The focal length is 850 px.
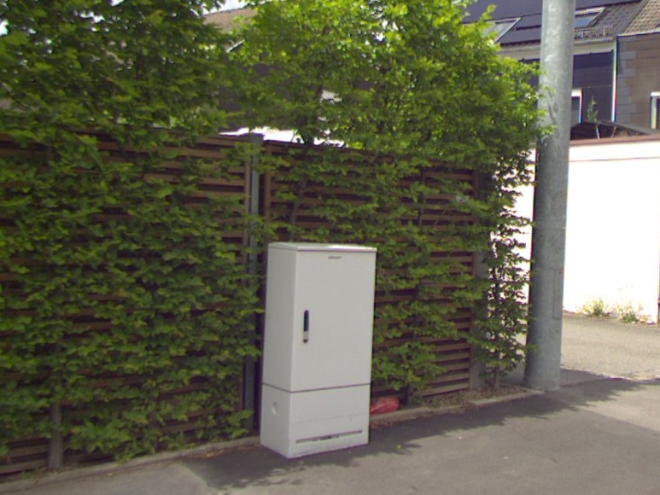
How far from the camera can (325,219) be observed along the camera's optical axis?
227 inches

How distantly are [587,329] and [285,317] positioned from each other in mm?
7191

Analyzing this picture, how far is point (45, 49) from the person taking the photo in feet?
14.9

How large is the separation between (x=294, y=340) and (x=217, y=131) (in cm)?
135

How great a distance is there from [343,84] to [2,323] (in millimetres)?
2396

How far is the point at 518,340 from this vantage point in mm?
6782

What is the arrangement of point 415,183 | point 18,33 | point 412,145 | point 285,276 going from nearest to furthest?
point 18,33
point 285,276
point 415,183
point 412,145

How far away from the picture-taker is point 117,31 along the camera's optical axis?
14.7 feet

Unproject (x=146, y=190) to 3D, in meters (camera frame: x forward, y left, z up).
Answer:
(4.73, 1.00, 0.30)

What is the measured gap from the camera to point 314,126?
546 centimetres

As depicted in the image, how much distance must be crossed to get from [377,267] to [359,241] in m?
0.70

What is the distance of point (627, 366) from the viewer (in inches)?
324

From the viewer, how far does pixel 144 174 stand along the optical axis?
5.03 metres

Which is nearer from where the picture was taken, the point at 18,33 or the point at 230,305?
the point at 18,33

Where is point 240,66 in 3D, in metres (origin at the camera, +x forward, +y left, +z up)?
(5.44, 0.56, 1.12)

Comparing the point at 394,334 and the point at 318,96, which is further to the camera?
the point at 394,334

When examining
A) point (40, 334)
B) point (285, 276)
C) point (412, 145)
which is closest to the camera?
point (40, 334)

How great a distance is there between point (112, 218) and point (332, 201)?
1470mm

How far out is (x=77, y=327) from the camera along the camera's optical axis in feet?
15.2

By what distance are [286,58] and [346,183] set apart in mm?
858

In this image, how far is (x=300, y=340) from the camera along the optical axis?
4951 mm

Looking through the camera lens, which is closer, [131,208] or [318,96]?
[131,208]

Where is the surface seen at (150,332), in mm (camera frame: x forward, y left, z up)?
(4868, 996, -457)
